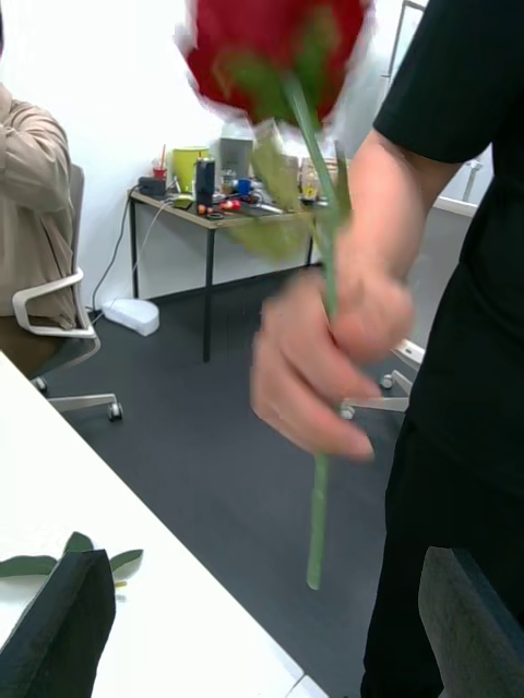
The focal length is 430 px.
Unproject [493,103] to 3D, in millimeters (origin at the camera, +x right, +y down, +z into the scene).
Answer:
(192, -200, 343)

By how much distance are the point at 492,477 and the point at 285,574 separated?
3.150ft

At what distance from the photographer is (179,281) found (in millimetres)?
2820

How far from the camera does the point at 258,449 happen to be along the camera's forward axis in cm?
166.0

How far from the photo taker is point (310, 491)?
1.498 meters

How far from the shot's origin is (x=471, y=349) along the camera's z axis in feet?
1.363

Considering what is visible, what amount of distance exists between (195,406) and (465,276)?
154.5 centimetres

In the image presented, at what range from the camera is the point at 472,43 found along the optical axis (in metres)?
0.322

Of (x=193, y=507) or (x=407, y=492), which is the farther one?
(x=193, y=507)

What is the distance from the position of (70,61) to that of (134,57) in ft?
1.044

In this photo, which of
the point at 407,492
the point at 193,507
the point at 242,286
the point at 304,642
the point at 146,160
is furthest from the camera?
the point at 242,286

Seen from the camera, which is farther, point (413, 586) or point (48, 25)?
point (48, 25)

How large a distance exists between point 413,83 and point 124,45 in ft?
7.241

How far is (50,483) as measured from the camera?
1.709ft

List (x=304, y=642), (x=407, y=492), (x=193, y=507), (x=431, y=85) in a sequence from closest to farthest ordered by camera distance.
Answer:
(x=431, y=85), (x=407, y=492), (x=304, y=642), (x=193, y=507)

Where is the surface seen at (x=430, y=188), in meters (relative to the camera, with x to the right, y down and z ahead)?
(0.165, -0.154, 0.404)

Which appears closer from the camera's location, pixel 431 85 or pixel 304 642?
pixel 431 85

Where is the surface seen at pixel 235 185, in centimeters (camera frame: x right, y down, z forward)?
(-11.1, -86.2, 224.0)

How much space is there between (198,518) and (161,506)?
13.1 cm

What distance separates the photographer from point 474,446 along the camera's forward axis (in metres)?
0.430

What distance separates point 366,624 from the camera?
3.654ft

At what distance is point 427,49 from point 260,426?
1.547 meters

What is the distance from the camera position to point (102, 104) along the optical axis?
2066 mm
